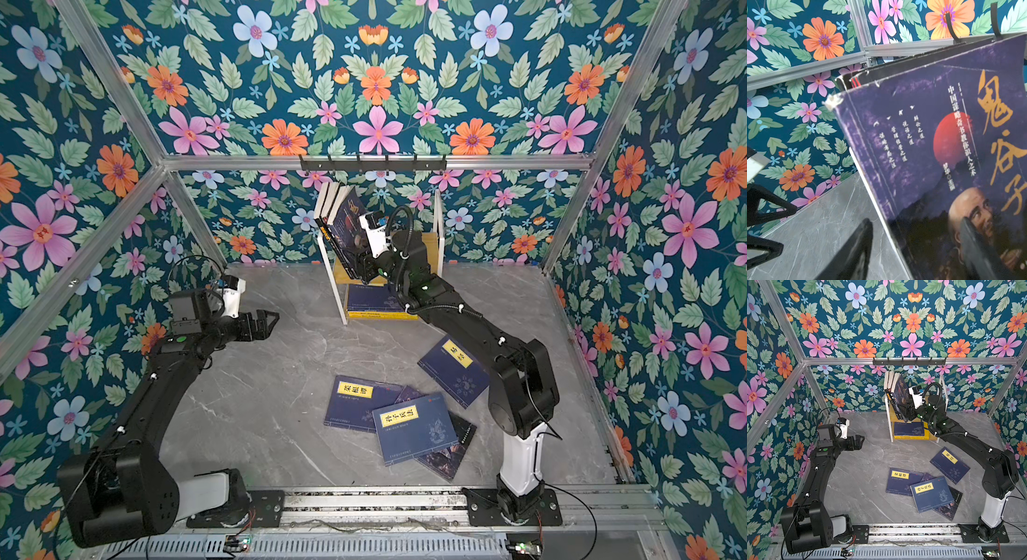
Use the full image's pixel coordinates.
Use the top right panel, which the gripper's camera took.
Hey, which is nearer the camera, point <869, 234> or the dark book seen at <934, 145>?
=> The nearer one is point <869, 234>.
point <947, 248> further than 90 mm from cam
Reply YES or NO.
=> YES
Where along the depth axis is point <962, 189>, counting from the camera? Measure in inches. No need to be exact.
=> 5 in.
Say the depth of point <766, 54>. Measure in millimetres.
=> I'd estimate 483 mm.
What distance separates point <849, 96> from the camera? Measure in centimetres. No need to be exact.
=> Approximately 10 cm.
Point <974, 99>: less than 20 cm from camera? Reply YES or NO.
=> YES
